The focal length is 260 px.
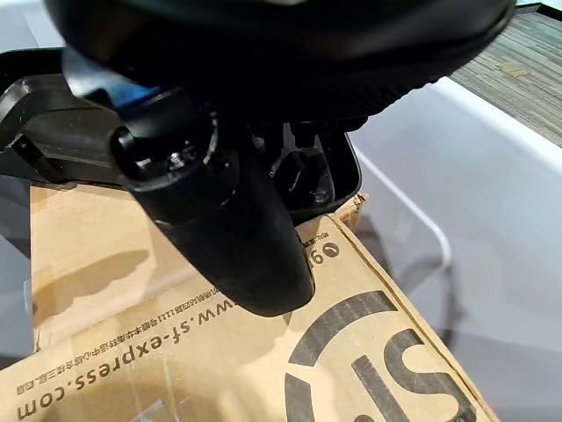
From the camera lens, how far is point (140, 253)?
0.170 metres

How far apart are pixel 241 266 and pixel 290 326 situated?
0.053 meters

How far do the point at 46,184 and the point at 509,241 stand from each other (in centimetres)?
35.0

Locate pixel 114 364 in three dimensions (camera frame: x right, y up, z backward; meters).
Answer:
(-0.071, -0.062, -0.114)

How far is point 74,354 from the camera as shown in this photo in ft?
0.389

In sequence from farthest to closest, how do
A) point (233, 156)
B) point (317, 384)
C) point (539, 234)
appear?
point (539, 234)
point (317, 384)
point (233, 156)

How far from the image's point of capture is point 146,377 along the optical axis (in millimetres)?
111

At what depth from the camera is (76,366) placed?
0.117m

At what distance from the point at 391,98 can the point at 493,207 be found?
0.573ft

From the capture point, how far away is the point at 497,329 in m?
0.200

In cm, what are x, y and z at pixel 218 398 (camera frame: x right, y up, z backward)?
(-2.5, -7.1, -10.6)

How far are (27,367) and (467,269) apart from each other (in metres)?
0.277

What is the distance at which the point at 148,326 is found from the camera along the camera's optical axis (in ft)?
0.400

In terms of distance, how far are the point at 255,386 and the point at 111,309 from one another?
0.331ft

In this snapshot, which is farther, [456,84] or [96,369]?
[456,84]

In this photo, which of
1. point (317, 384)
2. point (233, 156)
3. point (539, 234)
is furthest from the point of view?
point (539, 234)

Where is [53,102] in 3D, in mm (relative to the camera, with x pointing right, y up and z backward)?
(-172, 88, -201)

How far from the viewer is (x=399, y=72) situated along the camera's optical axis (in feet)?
0.165

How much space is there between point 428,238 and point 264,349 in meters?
0.182

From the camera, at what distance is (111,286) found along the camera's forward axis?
0.162 metres

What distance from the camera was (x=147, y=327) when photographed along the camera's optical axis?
0.122 m

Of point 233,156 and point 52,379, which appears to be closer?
point 233,156

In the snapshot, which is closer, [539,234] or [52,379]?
[52,379]
